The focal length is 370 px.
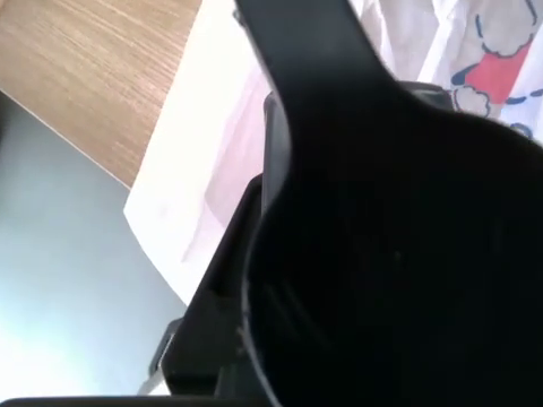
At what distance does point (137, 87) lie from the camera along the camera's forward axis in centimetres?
33.2

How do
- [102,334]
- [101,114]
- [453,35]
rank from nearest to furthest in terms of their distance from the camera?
1. [453,35]
2. [101,114]
3. [102,334]

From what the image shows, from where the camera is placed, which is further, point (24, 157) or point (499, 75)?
point (24, 157)

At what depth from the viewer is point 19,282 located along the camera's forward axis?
1258 mm

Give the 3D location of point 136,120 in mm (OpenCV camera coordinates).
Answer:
(-115, -72, 326)

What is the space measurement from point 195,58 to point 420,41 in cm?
15.2

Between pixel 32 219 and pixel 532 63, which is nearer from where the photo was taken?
pixel 532 63

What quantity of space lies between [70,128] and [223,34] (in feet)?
0.767

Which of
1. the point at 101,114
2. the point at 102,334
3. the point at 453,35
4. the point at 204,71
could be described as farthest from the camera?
the point at 102,334

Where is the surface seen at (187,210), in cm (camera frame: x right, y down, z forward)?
(-4.5, 0.4, 20.5)

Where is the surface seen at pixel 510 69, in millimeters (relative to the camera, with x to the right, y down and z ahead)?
(147, -83, 214)

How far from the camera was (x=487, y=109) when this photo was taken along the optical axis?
0.717 ft

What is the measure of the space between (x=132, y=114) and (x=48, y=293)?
112.1cm

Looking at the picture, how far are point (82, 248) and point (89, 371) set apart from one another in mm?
367

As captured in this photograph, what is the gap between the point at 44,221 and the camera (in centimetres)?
126.8

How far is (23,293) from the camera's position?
4.090ft

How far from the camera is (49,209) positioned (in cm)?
126.9

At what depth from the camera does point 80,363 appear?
3.739 feet

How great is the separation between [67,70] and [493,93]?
1.205ft

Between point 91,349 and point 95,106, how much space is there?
3.361 ft

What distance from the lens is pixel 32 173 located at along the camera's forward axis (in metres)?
1.316

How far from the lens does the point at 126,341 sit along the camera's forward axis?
111.2 centimetres

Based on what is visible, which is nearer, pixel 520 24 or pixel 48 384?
pixel 520 24
